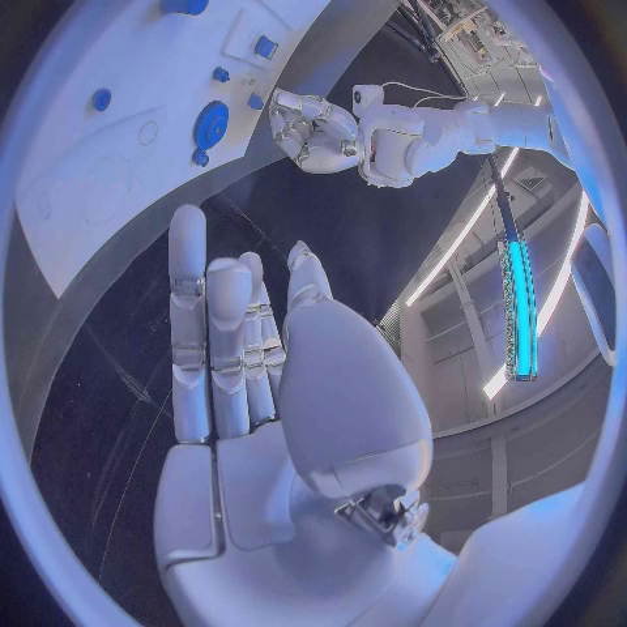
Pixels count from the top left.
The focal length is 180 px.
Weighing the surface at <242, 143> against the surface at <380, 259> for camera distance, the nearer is the surface at <242, 143>.
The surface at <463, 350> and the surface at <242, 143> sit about 327.0 cm from each other.
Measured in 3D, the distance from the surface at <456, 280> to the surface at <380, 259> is 192.2 cm.
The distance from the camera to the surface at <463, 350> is 212.2 cm.
